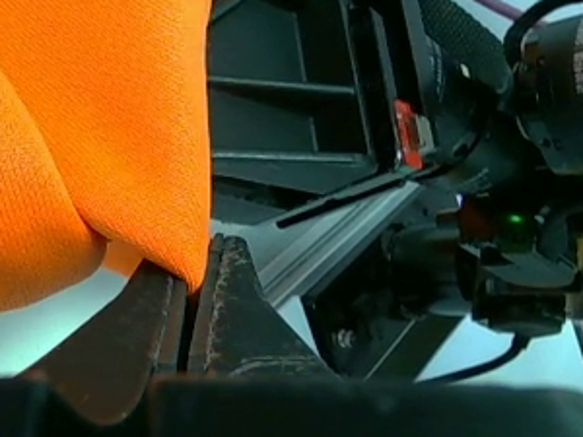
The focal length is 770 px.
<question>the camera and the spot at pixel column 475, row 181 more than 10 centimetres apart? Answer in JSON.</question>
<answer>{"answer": true}</answer>
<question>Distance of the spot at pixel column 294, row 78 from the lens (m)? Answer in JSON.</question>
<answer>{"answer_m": 0.22}</answer>
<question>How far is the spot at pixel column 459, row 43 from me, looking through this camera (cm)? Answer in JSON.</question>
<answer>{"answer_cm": 26}</answer>
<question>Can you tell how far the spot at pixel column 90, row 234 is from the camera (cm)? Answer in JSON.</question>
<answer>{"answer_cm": 13}</answer>
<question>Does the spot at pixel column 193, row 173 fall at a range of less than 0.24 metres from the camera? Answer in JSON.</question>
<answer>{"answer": true}</answer>
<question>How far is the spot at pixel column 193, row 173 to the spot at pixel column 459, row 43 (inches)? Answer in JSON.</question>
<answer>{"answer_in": 6}</answer>
